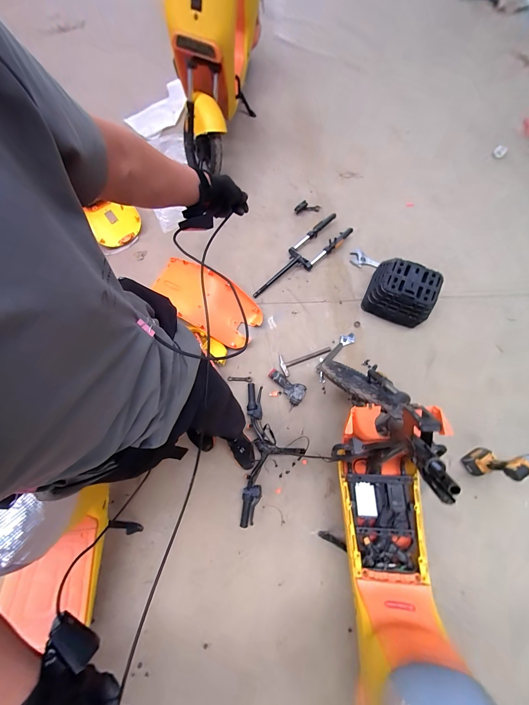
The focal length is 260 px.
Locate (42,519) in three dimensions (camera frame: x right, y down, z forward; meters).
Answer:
(-0.520, 0.392, 0.610)

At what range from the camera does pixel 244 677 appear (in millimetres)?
1021

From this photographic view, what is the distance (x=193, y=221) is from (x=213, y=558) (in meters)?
1.336

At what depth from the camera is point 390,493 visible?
97.5 centimetres

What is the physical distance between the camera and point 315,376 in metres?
1.339

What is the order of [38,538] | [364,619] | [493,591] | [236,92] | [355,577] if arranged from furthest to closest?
[236,92], [493,591], [355,577], [364,619], [38,538]

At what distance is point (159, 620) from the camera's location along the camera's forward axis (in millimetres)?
1088

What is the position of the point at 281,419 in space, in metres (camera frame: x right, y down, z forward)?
(0.084, 0.330, 1.276)

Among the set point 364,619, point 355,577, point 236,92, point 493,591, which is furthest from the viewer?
point 236,92

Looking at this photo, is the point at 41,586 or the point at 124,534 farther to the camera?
the point at 124,534

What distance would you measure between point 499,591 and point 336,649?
0.688m

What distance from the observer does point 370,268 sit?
1.503 meters

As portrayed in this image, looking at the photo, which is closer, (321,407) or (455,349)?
(321,407)

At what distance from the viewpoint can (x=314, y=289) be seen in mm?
1485

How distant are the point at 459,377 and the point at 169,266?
5.978ft

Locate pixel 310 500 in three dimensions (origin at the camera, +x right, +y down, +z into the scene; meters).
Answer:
(0.209, 0.675, 1.189)

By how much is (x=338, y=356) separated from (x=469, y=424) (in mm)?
731

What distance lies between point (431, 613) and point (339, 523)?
40.4 cm

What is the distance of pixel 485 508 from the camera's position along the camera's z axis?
1148mm

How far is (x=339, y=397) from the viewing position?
130.9cm

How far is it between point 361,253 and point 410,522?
131.9 centimetres

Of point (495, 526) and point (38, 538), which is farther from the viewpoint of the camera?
point (495, 526)

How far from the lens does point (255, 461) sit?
1.176 m
